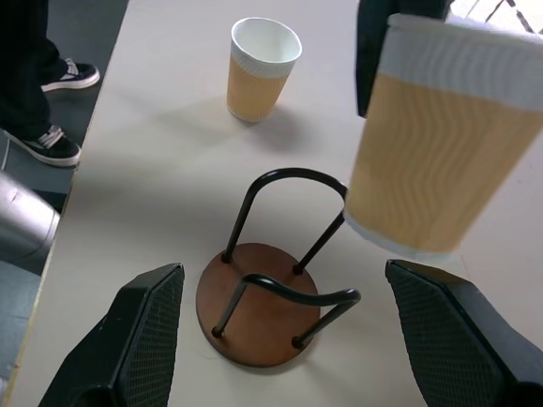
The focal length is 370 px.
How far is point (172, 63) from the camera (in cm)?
43.0
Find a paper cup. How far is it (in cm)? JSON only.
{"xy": [265, 47], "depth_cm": 38.0}
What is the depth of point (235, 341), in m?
0.283
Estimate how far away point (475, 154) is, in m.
0.135
